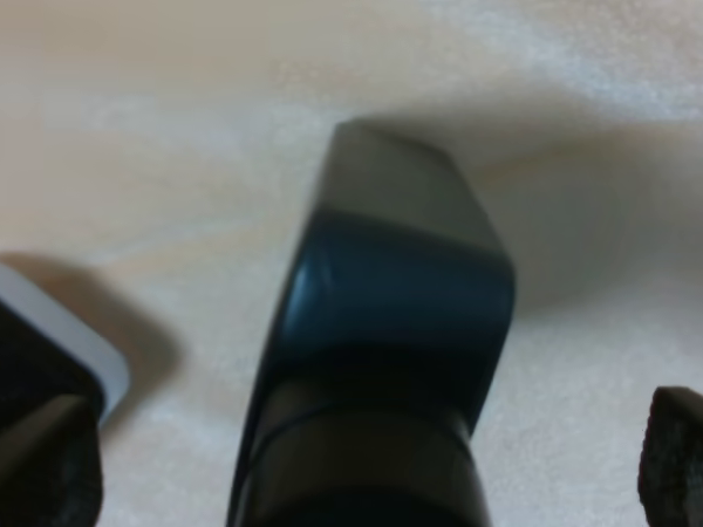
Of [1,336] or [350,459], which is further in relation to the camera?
[1,336]

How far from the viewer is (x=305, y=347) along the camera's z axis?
10.8 centimetres

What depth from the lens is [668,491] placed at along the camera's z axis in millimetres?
103

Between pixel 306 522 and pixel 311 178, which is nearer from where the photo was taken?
pixel 306 522

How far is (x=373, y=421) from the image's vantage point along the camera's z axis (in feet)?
0.30

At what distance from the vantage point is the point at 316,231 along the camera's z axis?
0.11 metres

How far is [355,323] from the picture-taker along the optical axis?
10.7 centimetres

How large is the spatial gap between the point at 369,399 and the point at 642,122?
0.14 meters

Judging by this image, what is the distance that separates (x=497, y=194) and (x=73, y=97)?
0.12 meters

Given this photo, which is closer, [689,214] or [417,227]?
[417,227]

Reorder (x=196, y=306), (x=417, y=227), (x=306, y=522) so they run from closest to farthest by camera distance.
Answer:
(x=306, y=522) → (x=417, y=227) → (x=196, y=306)

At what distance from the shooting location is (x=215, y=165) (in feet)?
0.67

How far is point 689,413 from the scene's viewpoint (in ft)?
0.32

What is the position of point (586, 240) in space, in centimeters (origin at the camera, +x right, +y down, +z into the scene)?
(6.8, -0.7, 20.9)

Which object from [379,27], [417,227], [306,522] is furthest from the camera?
[379,27]

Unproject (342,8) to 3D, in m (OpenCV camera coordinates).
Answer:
(-0.002, -0.067, 0.188)

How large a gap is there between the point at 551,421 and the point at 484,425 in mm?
21

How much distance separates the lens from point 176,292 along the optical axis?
217mm

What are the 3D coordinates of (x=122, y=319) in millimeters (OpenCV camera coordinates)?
(-71, 17, 221)

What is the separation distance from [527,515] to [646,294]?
0.282 feet

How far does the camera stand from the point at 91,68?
195 millimetres

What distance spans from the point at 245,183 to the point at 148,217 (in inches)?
1.22

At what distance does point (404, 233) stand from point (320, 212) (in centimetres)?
1.4
